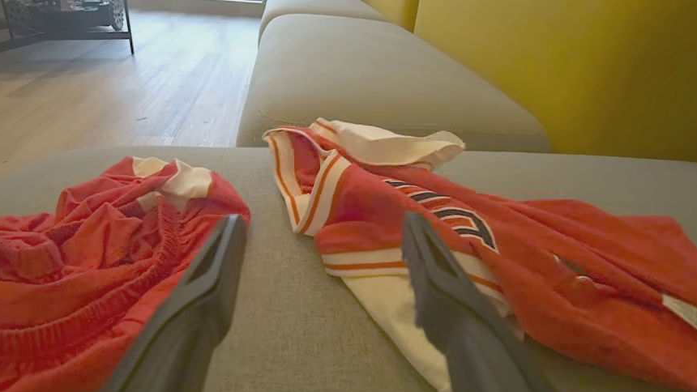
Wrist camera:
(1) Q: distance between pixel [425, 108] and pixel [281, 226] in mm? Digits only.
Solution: 464
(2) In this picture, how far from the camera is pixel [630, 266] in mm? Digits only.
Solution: 274
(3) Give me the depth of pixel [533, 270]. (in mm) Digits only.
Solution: 249
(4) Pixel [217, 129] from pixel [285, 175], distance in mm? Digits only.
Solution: 1142
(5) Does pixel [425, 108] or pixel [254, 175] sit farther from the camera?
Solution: pixel [425, 108]
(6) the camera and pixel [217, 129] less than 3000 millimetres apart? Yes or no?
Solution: Yes
